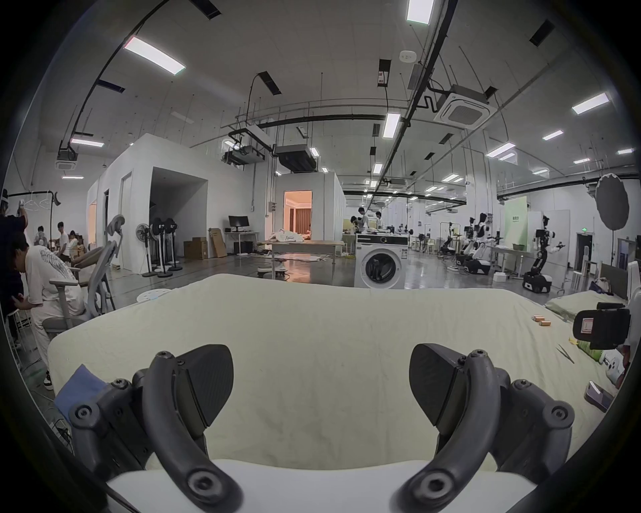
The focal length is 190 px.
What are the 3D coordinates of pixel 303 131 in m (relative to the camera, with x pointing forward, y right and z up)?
(6.952, -0.761, 5.358)

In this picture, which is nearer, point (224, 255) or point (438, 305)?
point (438, 305)

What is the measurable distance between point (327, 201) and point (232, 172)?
3.60 m

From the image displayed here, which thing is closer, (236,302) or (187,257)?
(236,302)

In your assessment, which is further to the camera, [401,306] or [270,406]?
[401,306]

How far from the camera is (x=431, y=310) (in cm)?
69.5

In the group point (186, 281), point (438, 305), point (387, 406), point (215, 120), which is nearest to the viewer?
point (387, 406)

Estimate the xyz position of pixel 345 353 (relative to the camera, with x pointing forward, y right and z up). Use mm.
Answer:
(452, 64, -254)

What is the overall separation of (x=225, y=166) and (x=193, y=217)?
199.0cm

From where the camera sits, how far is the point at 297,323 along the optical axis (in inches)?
24.10

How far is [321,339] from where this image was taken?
518 mm

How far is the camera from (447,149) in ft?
22.16

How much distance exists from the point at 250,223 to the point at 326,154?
204.83 inches

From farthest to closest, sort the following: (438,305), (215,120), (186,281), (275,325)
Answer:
1. (215,120)
2. (186,281)
3. (438,305)
4. (275,325)

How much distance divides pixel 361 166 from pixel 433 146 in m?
3.73

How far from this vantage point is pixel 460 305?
71.0 cm

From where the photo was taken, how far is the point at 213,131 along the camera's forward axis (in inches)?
233.07

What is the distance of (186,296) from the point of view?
0.73 metres

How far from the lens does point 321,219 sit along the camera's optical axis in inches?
276.74

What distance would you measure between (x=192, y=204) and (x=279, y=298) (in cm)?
577.3

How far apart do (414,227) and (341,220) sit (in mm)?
3156

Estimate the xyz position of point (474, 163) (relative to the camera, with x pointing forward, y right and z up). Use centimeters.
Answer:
(493.5, 570.3, 346.1)

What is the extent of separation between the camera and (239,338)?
1.607 ft
